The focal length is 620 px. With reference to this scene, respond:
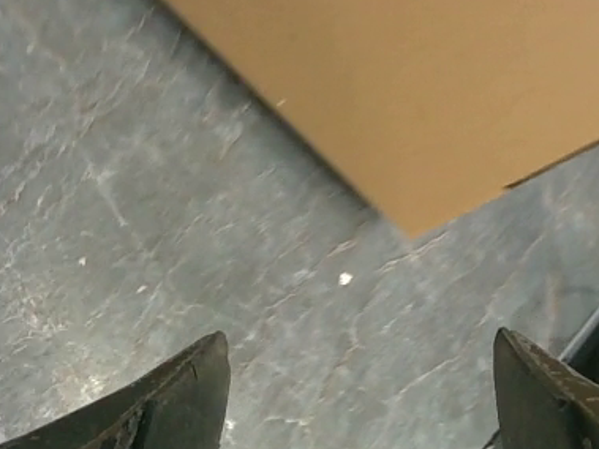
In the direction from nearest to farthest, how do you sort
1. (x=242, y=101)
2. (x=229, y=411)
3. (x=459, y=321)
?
1. (x=229, y=411)
2. (x=242, y=101)
3. (x=459, y=321)

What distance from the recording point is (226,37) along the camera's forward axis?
0.27m

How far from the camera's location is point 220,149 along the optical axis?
29.9 centimetres

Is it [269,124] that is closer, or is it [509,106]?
[509,106]

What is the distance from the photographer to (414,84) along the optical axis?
10.31 inches

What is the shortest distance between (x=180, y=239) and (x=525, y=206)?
11.00 inches

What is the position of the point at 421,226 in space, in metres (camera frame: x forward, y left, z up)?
(0.325, -0.065, -0.001)

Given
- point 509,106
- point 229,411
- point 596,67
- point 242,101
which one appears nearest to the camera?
point 596,67

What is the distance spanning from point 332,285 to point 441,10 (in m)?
0.15

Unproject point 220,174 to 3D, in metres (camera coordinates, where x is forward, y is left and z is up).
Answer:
(0.297, 0.036, 0.023)

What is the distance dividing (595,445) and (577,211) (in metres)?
0.46

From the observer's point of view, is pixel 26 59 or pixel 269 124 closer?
pixel 26 59

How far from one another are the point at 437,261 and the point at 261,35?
0.18 m

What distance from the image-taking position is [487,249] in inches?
16.31

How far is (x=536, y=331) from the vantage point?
44.0cm

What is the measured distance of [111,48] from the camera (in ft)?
0.90

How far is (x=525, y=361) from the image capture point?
0.12m

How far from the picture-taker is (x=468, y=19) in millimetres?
235

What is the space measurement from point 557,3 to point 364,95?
0.09 m

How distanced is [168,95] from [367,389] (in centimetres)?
18.1

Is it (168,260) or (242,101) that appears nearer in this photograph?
(168,260)

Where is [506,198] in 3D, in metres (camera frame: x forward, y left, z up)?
(0.437, -0.150, 0.019)

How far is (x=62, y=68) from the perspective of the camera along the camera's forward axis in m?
0.26
